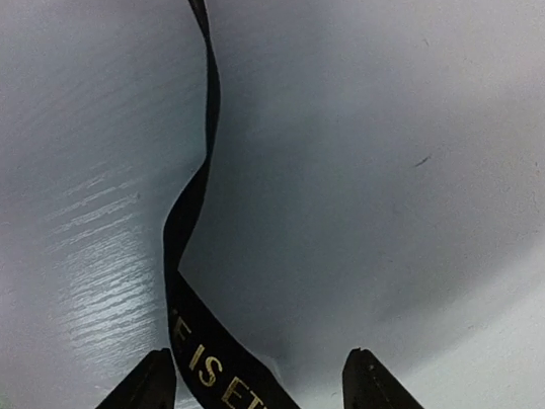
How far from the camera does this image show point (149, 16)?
0.275 ft

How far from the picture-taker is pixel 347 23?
0.295 feet

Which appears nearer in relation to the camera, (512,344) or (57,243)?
(57,243)

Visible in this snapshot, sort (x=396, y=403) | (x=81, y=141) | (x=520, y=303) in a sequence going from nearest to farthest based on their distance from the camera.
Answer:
(x=396, y=403) → (x=81, y=141) → (x=520, y=303)

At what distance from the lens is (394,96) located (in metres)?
0.10

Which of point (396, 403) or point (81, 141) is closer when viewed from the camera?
point (396, 403)

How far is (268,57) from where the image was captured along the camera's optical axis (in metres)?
0.09

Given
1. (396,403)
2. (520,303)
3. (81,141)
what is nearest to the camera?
(396,403)

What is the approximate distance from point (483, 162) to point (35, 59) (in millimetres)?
149

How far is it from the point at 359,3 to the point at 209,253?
0.09 metres

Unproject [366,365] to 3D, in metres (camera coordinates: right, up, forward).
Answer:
(0.025, -0.043, 0.083)

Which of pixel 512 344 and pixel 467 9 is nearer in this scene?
pixel 467 9

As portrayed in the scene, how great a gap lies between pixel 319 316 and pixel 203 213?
0.05 m

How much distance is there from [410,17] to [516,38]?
4.8 centimetres

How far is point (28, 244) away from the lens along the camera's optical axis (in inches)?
3.61

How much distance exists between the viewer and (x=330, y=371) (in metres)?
0.11

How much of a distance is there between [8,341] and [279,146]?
0.402 feet

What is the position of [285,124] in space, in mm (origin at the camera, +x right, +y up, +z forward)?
(4, 22, 93)

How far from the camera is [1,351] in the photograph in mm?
98

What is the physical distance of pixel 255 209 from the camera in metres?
0.10

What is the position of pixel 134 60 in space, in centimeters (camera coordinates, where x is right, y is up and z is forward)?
(-3.9, 4.0, 8.6)

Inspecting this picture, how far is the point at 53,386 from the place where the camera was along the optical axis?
102 mm

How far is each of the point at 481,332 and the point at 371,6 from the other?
128mm
